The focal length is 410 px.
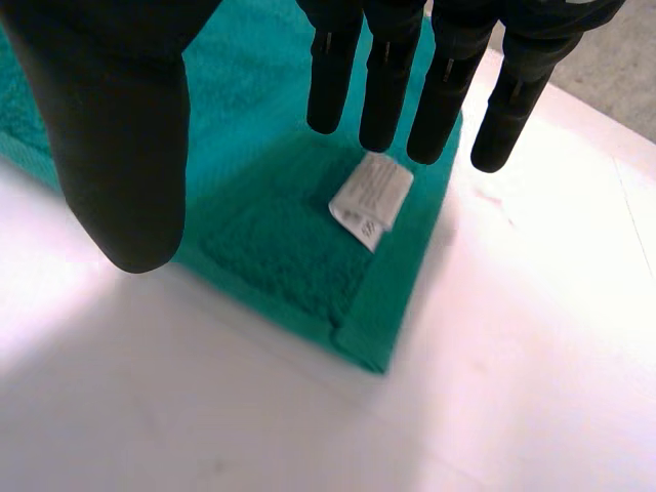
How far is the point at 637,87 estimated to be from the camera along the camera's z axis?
0.487 m

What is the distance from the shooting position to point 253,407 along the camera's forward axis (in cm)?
10.7

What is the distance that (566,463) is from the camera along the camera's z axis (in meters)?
0.131

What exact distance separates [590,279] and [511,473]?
135mm

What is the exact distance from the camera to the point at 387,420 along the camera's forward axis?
0.387 feet

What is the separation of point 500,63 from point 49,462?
0.546 m

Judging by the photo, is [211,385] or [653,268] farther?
[653,268]

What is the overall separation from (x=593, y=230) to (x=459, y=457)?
0.201 meters

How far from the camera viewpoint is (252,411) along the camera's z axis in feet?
0.347

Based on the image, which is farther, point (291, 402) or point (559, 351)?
point (559, 351)

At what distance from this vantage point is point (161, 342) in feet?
0.357

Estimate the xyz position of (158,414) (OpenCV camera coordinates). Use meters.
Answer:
(-0.040, 0.042, 0.097)

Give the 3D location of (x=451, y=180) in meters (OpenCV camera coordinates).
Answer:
(0.071, -0.034, 0.225)

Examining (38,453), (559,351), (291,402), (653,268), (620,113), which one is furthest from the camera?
(620,113)

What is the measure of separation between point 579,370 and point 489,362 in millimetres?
46

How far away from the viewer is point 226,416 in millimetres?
103

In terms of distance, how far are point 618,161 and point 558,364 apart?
309 millimetres

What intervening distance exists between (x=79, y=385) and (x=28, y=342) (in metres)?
0.017

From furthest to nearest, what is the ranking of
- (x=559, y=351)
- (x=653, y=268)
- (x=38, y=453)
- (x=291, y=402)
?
(x=653, y=268), (x=559, y=351), (x=291, y=402), (x=38, y=453)

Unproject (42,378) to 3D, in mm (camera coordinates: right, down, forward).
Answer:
(-66, 32, 93)

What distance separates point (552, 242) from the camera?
22.4 cm

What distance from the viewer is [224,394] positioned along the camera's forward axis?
0.106 m

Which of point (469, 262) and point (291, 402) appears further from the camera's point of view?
point (469, 262)
